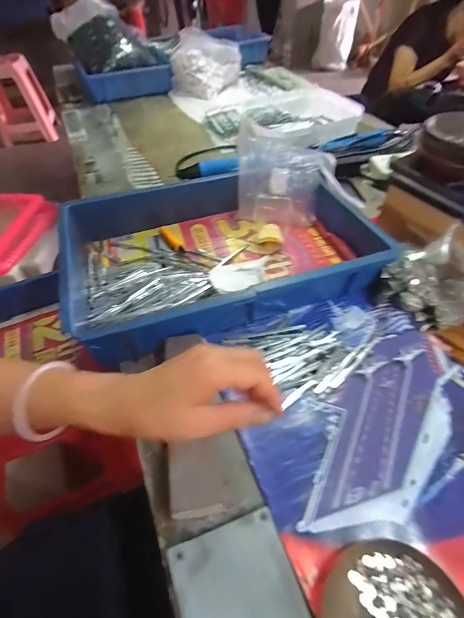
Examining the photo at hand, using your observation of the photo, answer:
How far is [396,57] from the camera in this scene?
1580 millimetres

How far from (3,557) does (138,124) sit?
99.6cm

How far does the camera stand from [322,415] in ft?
1.159

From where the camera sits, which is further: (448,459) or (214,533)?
(448,459)

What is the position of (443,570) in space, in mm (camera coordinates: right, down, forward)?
(176, 219, 264)

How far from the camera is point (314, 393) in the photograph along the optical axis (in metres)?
0.368

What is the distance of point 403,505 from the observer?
0.297 metres

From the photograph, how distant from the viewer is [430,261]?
1.413 ft

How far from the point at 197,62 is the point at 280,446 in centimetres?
114.9

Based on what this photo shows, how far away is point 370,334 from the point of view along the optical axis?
1.398ft

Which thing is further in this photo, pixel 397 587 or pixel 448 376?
pixel 448 376

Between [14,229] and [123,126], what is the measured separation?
0.476 meters

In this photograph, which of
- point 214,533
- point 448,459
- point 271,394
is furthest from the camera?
point 448,459

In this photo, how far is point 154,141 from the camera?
2.844ft

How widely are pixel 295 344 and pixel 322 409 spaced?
0.269 ft

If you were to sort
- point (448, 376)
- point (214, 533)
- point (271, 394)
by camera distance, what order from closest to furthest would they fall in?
point (271, 394), point (214, 533), point (448, 376)

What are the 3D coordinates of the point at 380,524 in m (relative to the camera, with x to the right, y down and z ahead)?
(0.134, 0.195, 0.287)

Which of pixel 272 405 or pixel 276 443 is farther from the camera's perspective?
pixel 276 443

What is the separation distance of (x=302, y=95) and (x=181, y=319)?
2.931 ft

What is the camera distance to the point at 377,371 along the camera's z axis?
38.9 centimetres

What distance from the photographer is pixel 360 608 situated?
0.805 feet

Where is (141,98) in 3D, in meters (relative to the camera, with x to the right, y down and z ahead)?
(-0.315, -0.733, 1.099)

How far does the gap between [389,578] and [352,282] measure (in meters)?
0.316
